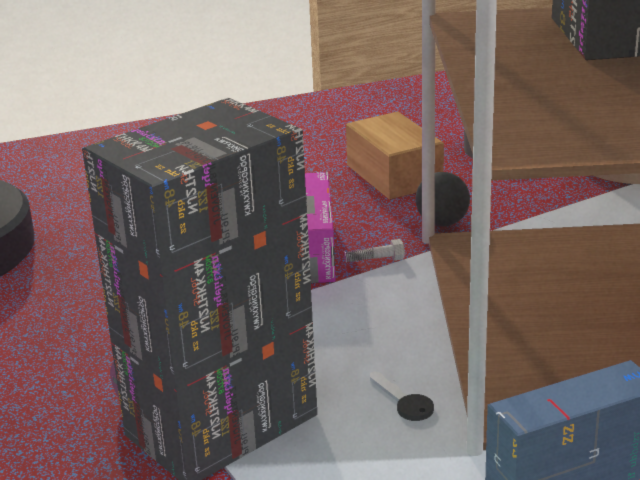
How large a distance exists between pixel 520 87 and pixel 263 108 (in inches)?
18.28

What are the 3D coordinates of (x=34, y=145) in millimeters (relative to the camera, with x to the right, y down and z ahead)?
(-247, -82, 1042)

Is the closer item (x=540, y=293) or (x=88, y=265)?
(x=540, y=293)

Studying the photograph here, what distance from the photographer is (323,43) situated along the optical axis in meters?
2.310

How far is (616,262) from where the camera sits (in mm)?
810

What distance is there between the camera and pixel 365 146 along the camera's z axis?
0.937 m

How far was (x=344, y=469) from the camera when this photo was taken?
2.106ft

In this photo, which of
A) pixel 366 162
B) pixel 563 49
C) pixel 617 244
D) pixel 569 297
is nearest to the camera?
pixel 563 49

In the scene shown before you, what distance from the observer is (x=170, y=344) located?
23.22 inches

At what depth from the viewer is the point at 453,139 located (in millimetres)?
1017

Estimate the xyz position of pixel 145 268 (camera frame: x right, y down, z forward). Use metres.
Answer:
(-0.084, 0.014, 0.582)

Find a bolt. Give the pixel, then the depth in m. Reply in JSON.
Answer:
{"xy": [377, 252], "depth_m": 0.830}

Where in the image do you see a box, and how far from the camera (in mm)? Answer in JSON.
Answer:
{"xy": [206, 282], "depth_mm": 591}

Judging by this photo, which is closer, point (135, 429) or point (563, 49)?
point (135, 429)

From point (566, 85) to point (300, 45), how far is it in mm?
3048

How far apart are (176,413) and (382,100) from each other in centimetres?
54.8

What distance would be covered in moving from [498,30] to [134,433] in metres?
0.328

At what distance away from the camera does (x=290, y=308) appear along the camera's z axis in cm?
63.8

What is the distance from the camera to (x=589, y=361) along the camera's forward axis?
711mm
